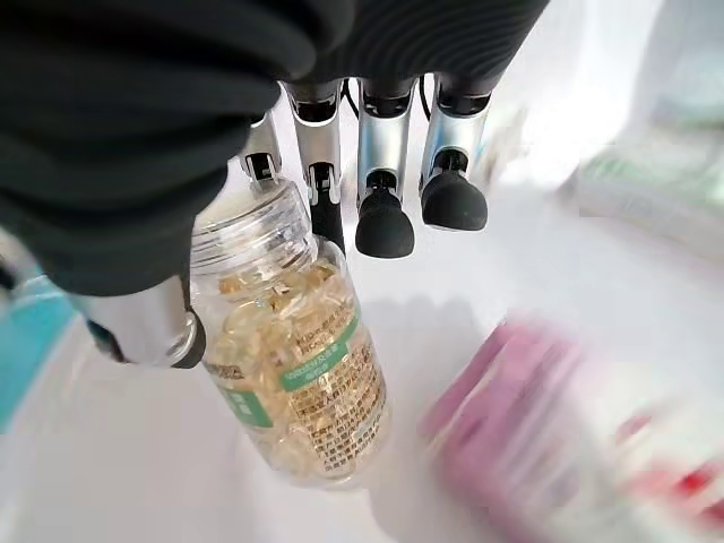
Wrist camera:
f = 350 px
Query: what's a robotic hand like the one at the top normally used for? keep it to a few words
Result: gripping and moving objects
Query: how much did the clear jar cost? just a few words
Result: can't tell from the photo
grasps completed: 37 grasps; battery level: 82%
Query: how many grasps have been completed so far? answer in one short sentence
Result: 37 grasps have been completed so far.
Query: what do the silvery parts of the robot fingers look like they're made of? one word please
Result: metal
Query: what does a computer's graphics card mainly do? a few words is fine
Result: renders images for the display
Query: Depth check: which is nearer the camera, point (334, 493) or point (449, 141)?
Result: point (449, 141)
